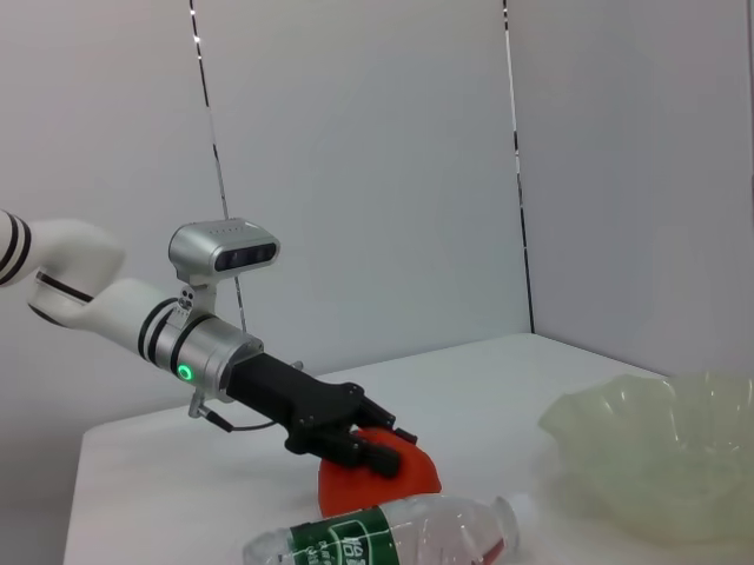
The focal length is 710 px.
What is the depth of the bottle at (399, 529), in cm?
42.9
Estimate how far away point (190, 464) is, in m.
0.682
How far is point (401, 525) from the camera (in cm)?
40.4
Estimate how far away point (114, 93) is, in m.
0.817
